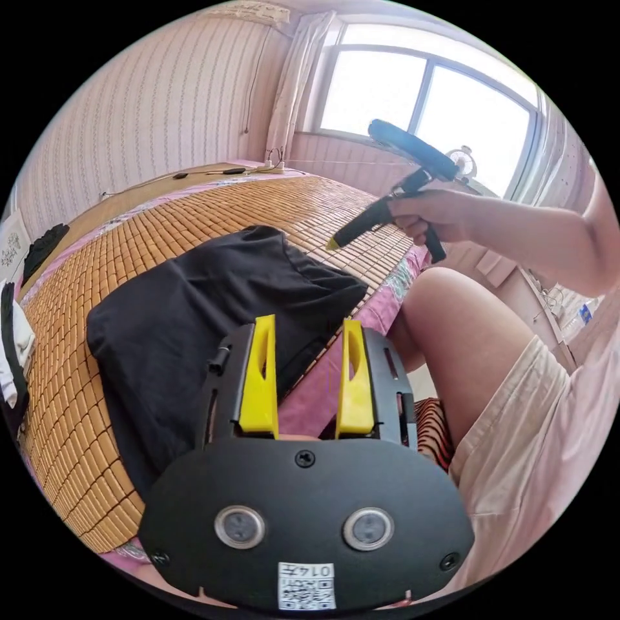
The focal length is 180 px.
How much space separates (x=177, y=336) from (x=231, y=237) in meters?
0.276

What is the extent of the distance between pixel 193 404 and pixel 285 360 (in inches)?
5.57

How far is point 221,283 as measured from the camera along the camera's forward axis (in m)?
0.301

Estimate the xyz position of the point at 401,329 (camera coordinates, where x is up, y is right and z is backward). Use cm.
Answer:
(-3.5, 22.7, -43.6)

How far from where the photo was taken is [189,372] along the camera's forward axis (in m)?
0.209

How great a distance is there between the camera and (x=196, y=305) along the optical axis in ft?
0.869

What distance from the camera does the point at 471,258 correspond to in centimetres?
136.3

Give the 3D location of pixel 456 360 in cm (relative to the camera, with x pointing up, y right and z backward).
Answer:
(-7.9, 25.4, -25.7)

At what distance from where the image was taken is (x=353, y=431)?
6.1 cm

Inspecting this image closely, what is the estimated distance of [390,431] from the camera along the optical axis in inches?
2.28

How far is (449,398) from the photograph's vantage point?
25.0 cm

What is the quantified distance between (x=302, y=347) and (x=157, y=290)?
0.281 m

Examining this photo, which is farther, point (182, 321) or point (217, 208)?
point (217, 208)

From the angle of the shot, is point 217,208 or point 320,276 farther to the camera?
point 217,208

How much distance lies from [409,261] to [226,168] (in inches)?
67.47

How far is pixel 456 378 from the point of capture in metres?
0.248

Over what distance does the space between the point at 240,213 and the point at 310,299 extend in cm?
49.5

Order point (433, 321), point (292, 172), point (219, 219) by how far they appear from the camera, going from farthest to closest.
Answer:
point (292, 172) > point (219, 219) > point (433, 321)

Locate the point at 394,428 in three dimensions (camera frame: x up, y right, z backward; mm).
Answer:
(-44, 32, -59)

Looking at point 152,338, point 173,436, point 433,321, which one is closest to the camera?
point 173,436

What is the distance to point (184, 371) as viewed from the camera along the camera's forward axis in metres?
0.207

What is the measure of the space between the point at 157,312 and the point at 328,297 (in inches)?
11.81

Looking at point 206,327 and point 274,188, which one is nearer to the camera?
point 206,327
